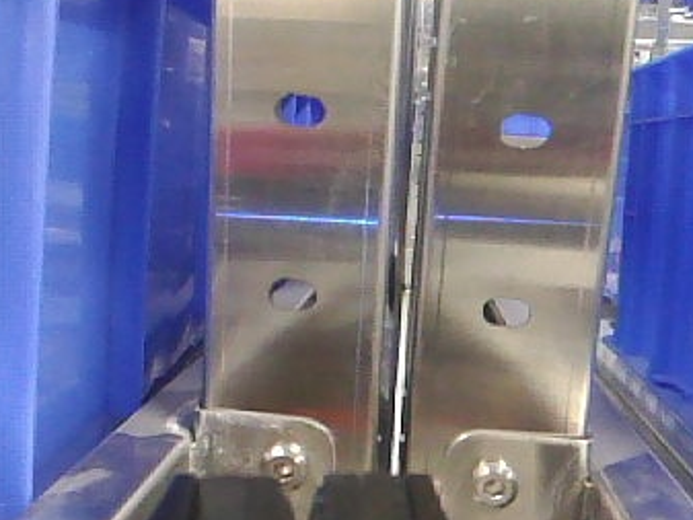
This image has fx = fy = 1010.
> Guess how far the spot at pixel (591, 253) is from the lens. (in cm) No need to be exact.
29 centimeters
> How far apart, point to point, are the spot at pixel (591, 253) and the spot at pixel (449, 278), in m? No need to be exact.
0.04 meters
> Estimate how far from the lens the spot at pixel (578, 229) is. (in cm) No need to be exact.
28 centimeters
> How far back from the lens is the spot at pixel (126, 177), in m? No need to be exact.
0.28 meters
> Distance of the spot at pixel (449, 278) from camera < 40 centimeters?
yes
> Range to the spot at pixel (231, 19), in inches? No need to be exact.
10 inches
